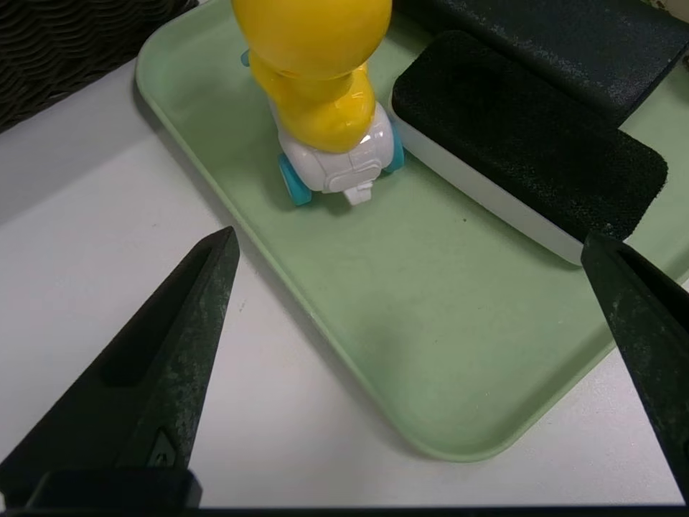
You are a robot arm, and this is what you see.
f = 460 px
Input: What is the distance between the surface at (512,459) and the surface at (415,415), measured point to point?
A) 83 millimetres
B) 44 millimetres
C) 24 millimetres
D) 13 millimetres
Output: B
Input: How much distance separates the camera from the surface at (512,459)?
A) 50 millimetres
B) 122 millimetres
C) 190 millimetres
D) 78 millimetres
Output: C
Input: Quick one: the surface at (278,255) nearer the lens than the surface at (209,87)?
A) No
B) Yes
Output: B
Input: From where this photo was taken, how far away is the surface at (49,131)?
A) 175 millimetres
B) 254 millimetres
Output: B
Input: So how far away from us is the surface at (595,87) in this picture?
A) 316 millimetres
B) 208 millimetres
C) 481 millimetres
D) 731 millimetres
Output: B
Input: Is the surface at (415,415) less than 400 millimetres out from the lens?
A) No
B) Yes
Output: B
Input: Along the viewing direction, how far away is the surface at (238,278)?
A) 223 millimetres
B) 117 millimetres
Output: A
